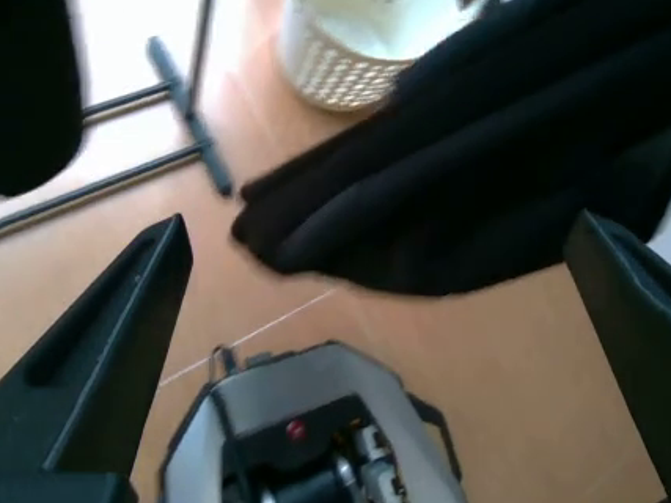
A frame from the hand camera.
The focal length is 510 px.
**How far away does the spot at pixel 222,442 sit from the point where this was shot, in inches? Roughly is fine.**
35 in

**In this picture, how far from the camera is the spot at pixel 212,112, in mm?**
1262 mm

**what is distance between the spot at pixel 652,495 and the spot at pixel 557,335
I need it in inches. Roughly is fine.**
22 in

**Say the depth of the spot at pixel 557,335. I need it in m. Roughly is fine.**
1.46 m

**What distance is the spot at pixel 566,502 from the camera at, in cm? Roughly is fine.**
137 cm

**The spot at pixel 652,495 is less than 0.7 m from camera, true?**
no

